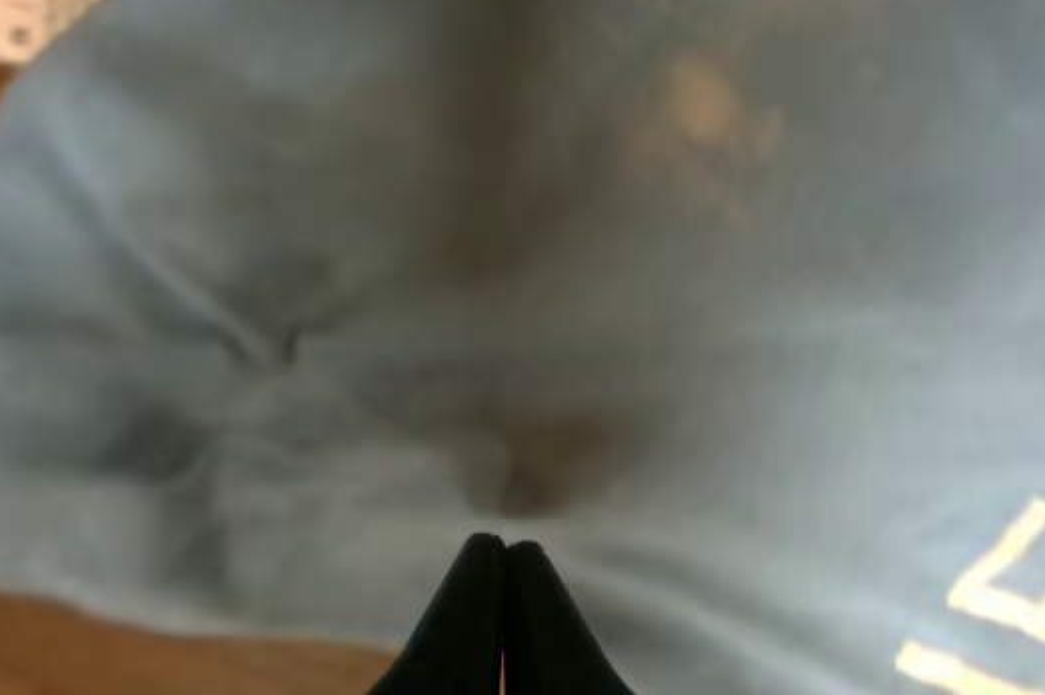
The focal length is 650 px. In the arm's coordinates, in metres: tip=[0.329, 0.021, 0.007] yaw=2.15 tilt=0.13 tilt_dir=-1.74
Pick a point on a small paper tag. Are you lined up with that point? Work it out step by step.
Small paper tag: pixel (28, 6)
Spot straight below the gripper: (509, 509)
Error right in the image ≈ -0.066 m
Error up in the image ≈ 0.076 m
Image right, in the arm's axes = (cos(yaw), sin(yaw)) = (cos(2.15), sin(2.15)) = (-0.547, 0.837)
Image up, in the arm's axes = (-sin(yaw), cos(yaw)) = (-0.837, -0.547)
Move = error right * image right + error up * image up = -0.066 * (-0.547, 0.837) + 0.076 * (-0.837, -0.547) = (-0.028, -0.097) m
Target = tip + move = (0.329, 0.021) + (-0.028, -0.097) = (0.301, -0.076) m
Length of the move = sqrt((-0.028)^2 + (-0.097)^2) = 0.101 m
Lined up (within 0.02 m)? 0.101 >= 0.02, so no
